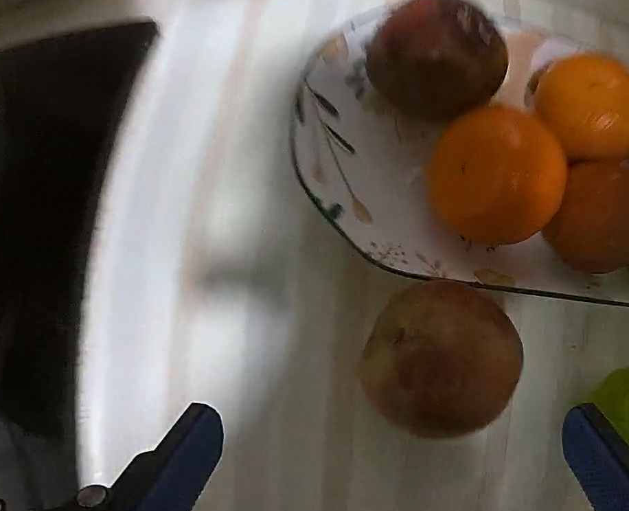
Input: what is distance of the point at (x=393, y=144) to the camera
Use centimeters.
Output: ~20.7 cm
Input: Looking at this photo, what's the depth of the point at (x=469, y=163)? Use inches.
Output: ~6.2 in
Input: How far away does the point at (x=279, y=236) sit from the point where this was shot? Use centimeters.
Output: ~21.0 cm
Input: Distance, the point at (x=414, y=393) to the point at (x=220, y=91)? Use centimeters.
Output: ~19.2 cm
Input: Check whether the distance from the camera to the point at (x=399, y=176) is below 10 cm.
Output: no
